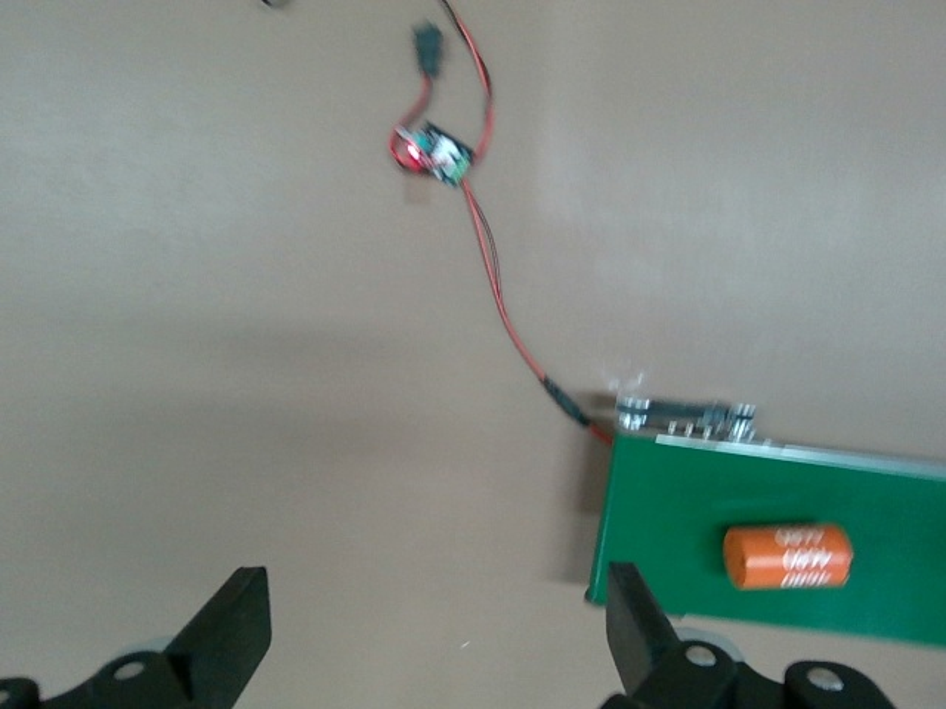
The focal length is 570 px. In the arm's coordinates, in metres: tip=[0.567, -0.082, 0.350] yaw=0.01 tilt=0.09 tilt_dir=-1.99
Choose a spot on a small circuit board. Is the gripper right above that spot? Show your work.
Small circuit board: pixel (439, 152)
Where the gripper would land: (482, 361)
Gap right in the picture ≈ -0.033 m
Gap up in the picture ≈ 0.180 m
Picture right, in the arm's axes = (cos(yaw), sin(yaw)) = (cos(0.01), sin(0.01)) = (1.000, 0.010)
Picture up, in the arm's axes = (-sin(yaw), cos(yaw)) = (-0.010, 1.000)
Move = gap right × picture right + gap up × picture up = -0.033 × (1.000, 0.010) + 0.180 × (-0.010, 1.000) = (-0.035, 0.180) m
Target = tip + move = (0.567, -0.082) + (-0.035, 0.180) = (0.532, 0.098) m
Length of the move = √((-0.035)² + 0.180²) = 0.183 m
Lined up (within 0.02 m)? 0.183 ≥ 0.02, so no
